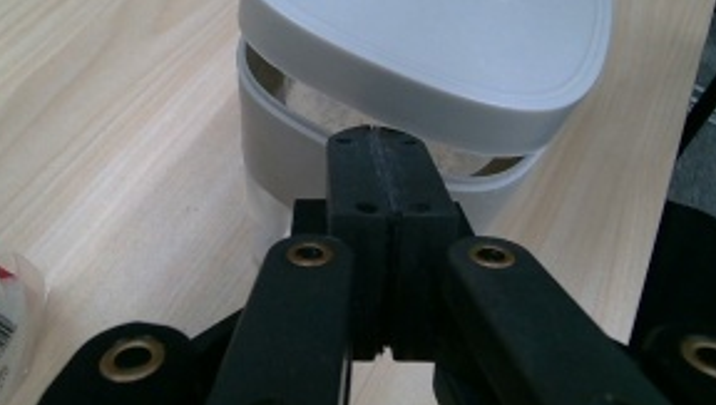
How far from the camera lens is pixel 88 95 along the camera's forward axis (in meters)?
0.229

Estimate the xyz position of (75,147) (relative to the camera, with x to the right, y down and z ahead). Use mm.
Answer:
(-117, -23, 217)

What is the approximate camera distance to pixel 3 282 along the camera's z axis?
0.145m

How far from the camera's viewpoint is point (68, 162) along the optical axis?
21.3 cm

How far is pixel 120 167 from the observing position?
0.705 ft

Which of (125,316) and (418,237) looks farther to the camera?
(125,316)

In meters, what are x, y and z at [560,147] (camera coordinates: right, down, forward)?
(0.093, -0.025, 0.251)

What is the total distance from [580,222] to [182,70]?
0.617 ft

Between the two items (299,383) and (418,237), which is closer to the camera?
(299,383)

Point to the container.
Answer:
[431, 13]

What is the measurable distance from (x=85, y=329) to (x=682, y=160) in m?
1.153

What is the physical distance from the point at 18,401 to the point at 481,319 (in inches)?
6.68

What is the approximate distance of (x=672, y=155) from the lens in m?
0.258

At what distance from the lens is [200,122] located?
0.230 meters

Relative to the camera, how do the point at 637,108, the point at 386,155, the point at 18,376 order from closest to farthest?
the point at 386,155
the point at 18,376
the point at 637,108

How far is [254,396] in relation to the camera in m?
0.053

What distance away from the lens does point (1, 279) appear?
147mm

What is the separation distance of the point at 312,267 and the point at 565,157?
0.202m
